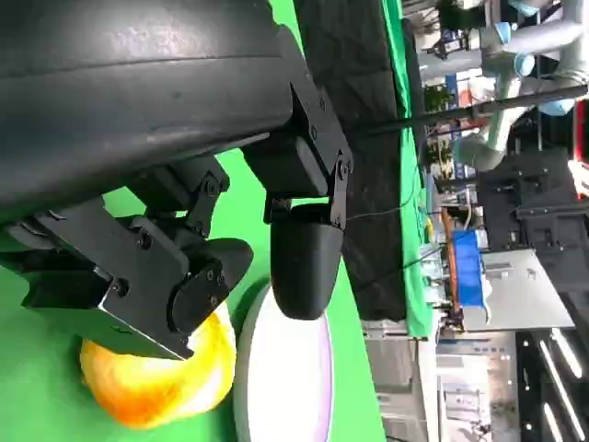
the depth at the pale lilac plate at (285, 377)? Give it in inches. 13.7
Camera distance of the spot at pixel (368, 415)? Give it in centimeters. 64.3
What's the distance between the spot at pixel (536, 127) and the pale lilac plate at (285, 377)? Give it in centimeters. 636.5
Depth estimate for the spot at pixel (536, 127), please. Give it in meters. 5.380
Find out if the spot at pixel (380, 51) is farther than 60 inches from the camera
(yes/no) no
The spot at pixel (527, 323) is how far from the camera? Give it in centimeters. 130.3
